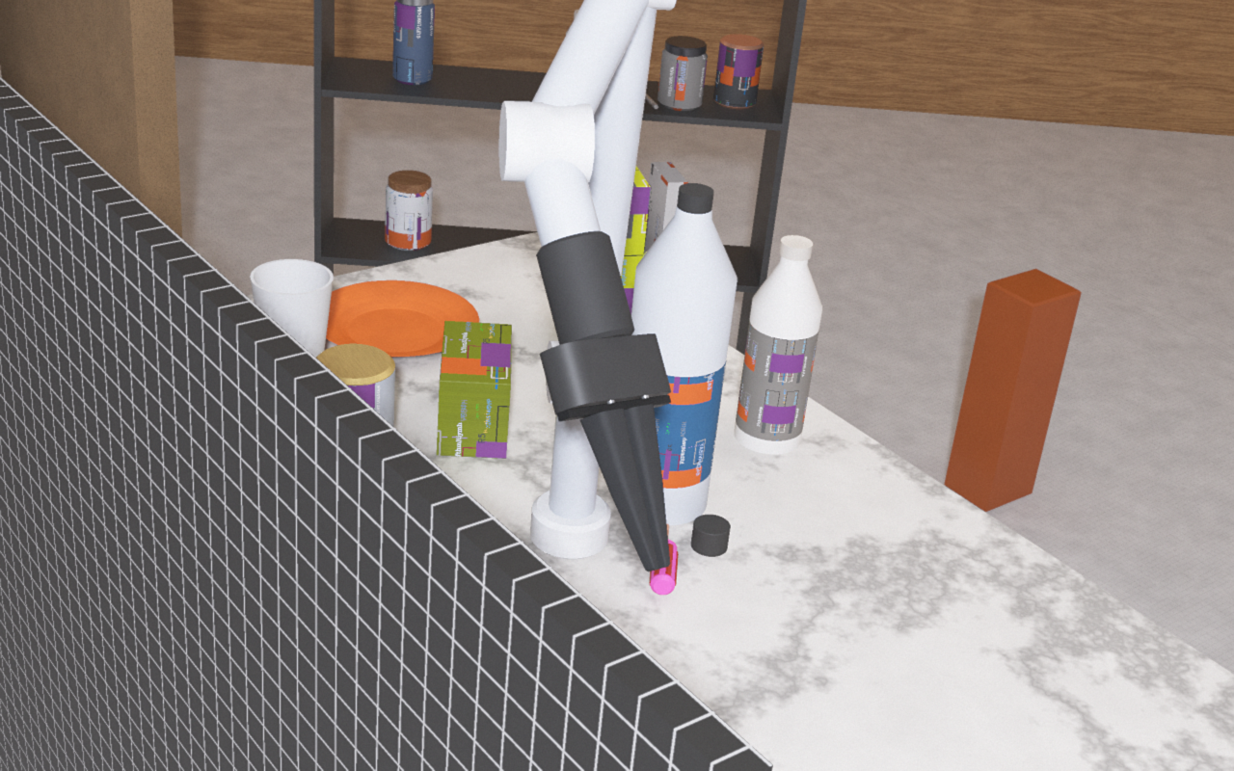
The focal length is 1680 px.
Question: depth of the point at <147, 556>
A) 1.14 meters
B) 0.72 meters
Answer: A

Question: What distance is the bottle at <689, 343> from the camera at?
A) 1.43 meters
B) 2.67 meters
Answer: A

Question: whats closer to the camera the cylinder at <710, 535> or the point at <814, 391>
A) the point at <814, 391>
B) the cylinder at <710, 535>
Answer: B

